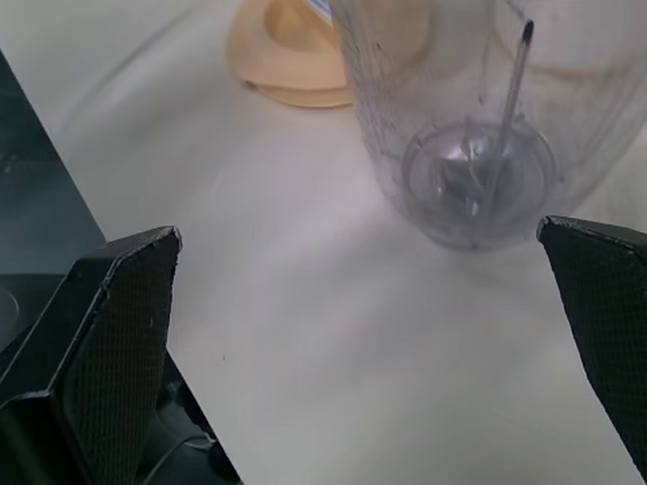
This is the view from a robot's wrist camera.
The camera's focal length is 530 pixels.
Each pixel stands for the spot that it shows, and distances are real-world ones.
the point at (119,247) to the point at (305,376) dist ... 0.16 m.
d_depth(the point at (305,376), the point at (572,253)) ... 0.14 m.
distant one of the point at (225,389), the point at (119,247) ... The point at (225,389).
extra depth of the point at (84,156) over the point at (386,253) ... 0.07 m.
